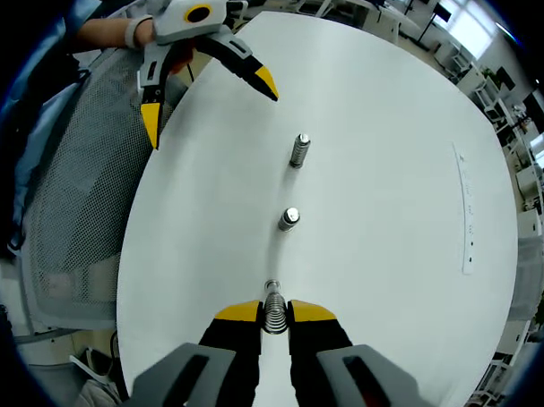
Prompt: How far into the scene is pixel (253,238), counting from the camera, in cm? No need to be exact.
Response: 21 cm.

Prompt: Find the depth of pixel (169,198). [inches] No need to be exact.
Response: 9 in.

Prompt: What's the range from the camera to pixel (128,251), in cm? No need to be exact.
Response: 20 cm.

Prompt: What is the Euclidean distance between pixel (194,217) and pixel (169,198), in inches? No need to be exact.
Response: 2 in.

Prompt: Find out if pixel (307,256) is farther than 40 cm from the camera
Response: No.

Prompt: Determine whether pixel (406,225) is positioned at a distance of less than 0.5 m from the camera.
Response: Yes.

